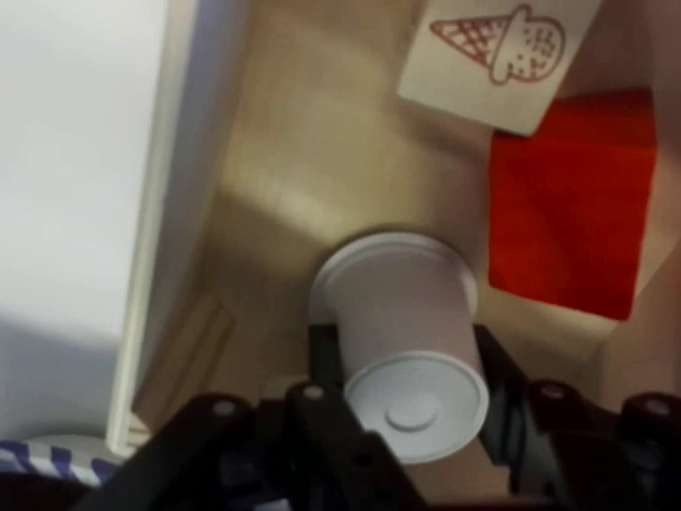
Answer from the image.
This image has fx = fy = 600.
Could you tell me how long the red block is in the real world? -> 5.0 centimeters.
Estimate how far the white cylinder @ (396, 289) lies from the red block @ (570, 174) in the physical scene. -> Somewhere around 5.0 centimeters.
How far into the scene is the red block, counting from the camera? -> Somewhere near 13.4 centimeters.
